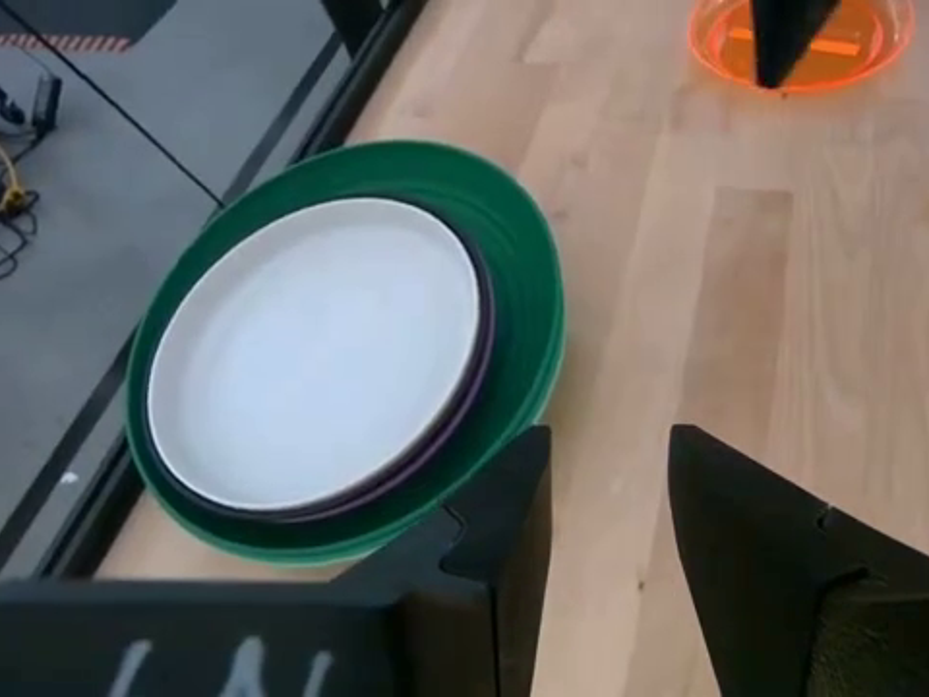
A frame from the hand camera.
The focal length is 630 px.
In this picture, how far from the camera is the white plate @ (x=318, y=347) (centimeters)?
34.7 centimeters
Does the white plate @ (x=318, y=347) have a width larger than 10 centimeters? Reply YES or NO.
YES
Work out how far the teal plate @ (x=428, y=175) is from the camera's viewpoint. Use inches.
15.5 inches
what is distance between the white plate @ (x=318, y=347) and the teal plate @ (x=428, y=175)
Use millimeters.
129 millimeters
